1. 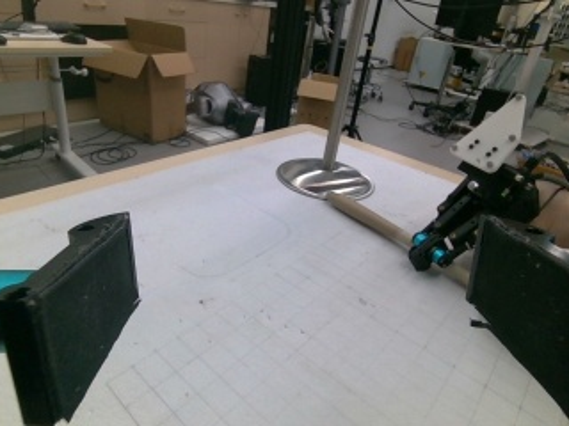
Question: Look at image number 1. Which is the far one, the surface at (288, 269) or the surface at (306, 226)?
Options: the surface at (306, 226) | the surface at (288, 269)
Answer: the surface at (306, 226)

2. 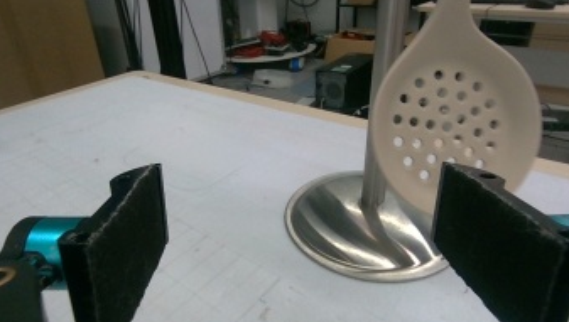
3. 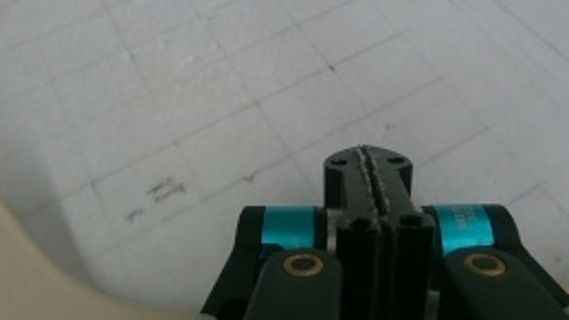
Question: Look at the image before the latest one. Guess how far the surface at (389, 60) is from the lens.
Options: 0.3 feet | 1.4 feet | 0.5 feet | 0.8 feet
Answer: 0.8 feet

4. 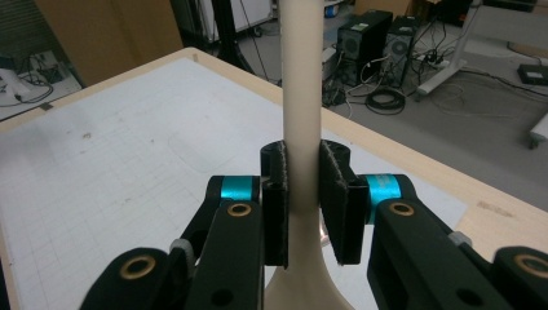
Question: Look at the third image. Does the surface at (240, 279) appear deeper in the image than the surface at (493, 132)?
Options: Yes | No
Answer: No

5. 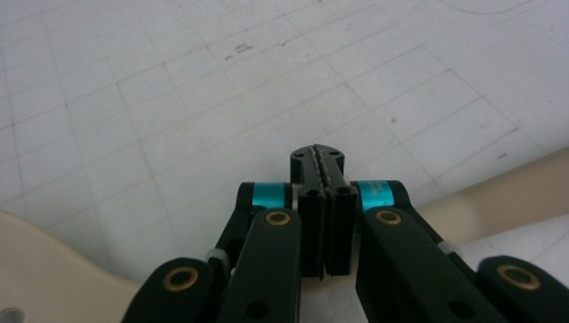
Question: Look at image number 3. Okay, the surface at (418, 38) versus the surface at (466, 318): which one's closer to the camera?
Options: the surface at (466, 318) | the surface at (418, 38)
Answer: the surface at (466, 318)

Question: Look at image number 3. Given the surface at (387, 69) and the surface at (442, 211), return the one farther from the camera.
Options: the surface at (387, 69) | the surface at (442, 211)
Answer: the surface at (387, 69)

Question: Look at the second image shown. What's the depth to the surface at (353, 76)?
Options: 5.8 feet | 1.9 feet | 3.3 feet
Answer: 5.8 feet

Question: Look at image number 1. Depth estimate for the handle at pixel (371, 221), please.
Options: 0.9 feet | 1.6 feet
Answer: 1.6 feet

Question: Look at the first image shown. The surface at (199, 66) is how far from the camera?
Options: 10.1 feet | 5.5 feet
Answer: 10.1 feet

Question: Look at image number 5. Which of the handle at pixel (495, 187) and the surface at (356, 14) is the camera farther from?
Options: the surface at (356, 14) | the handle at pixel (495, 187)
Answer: the surface at (356, 14)

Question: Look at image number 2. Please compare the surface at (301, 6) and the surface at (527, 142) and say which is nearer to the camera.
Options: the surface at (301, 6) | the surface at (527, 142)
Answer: the surface at (527, 142)

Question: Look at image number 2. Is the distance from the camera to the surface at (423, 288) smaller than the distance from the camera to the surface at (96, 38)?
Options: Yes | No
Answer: Yes

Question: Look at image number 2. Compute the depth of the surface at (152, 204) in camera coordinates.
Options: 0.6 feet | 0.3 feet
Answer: 0.3 feet

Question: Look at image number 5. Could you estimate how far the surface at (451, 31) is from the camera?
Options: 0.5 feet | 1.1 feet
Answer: 0.5 feet

